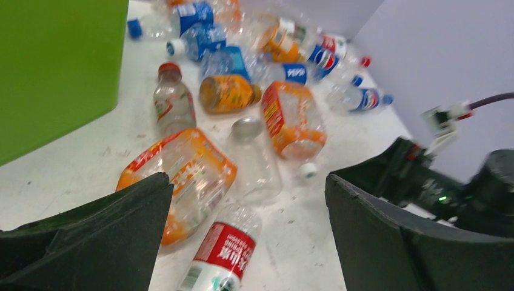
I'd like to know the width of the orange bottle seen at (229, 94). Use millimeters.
65
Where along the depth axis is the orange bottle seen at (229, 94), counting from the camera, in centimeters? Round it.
46
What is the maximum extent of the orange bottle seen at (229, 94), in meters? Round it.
0.12
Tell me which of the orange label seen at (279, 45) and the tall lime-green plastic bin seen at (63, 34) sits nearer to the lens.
tall lime-green plastic bin
